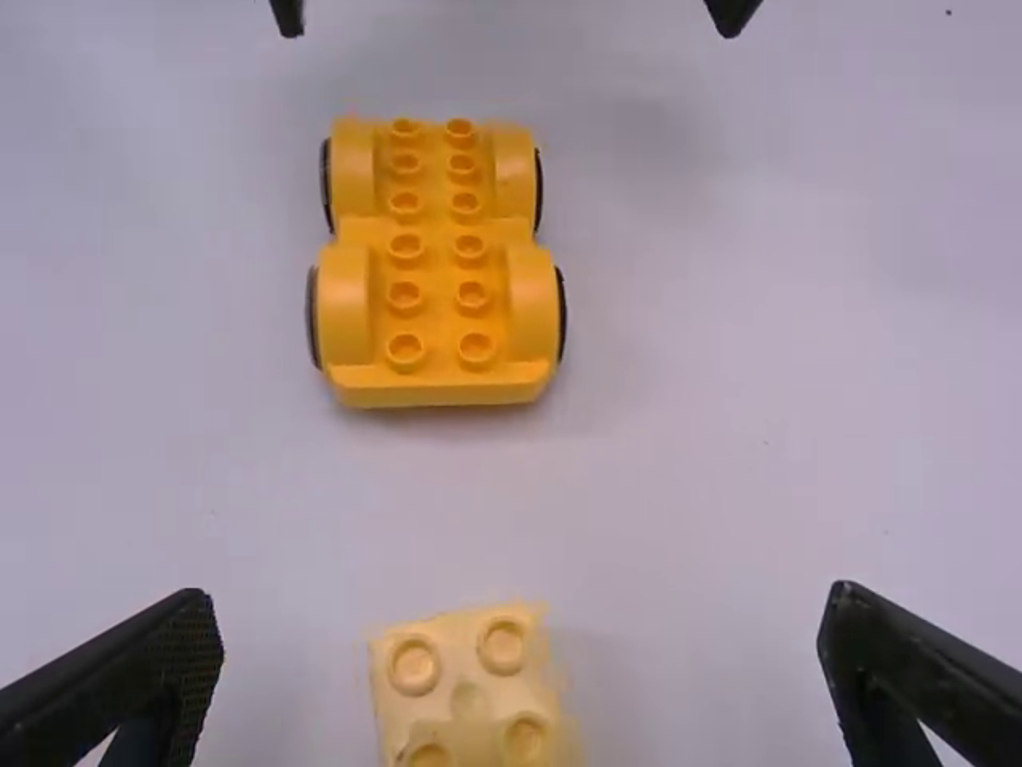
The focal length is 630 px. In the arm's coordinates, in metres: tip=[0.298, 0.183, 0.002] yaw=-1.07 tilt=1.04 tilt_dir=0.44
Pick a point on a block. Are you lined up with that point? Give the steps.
Block: at (473, 689)
Going straight down, the gripper lands at: (505, 650)
Gap right in the picture ≈ -0.005 m
Gap up in the picture ≈ -0.007 m
Picture right, in the arm's axes = (cos(yaw), sin(yaw)) = (cos(-1.07), sin(-1.07)) = (0.480, -0.877)
Picture up, in the arm's axes = (-sin(yaw), cos(yaw)) = (0.877, 0.480)
Move = gap right · picture right + gap up · picture up = -0.005 · (0.480, -0.877) + (-0.007) · (0.877, 0.480) = (-0.009, 0.001) m
Target = tip + move = (0.298, 0.183) + (-0.009, 0.001) = (0.289, 0.184) m
Distance to move = √((-0.009)² + 0.001²) = 0.009 m
Lined up (within 0.02 m)? 0.009 < 0.02, so yes
